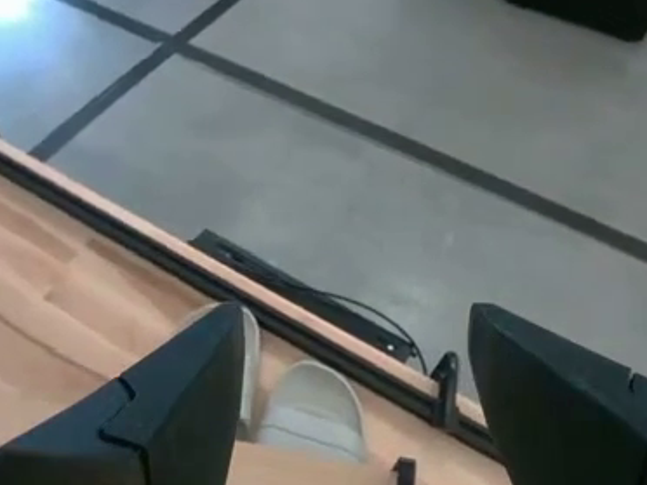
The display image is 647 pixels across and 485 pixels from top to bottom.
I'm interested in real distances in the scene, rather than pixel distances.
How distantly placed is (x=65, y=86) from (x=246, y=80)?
0.651 metres

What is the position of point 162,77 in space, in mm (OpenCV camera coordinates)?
(-600, -615, 2088)

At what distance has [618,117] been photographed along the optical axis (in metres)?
2.147

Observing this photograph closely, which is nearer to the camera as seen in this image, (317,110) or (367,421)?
(367,421)

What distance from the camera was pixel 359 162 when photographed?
1921 millimetres

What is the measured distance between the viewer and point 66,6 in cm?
228.2

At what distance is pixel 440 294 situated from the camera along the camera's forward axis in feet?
5.435

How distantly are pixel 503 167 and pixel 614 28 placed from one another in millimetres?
987

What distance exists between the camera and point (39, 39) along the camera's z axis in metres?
2.147

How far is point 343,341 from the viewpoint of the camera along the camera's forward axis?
59.7 centimetres

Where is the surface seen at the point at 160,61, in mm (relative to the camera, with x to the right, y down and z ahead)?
(-624, -693, 2147)

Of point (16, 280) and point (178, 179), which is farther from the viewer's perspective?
point (178, 179)

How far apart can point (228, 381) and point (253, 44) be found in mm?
2307

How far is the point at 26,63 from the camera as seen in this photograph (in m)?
2.065

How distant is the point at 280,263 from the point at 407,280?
0.377 meters

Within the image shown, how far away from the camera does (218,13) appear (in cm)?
234.1

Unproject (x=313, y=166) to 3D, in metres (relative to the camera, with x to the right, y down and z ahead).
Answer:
(-0.033, -0.257, 1.900)

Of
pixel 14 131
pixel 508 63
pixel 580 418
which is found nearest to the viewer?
pixel 580 418

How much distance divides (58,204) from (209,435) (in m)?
0.653

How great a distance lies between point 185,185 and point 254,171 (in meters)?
0.229

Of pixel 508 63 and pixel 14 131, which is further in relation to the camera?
pixel 508 63

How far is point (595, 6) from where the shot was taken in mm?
2337

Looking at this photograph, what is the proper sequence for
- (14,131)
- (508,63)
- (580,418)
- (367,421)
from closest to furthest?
1. (580,418)
2. (367,421)
3. (14,131)
4. (508,63)
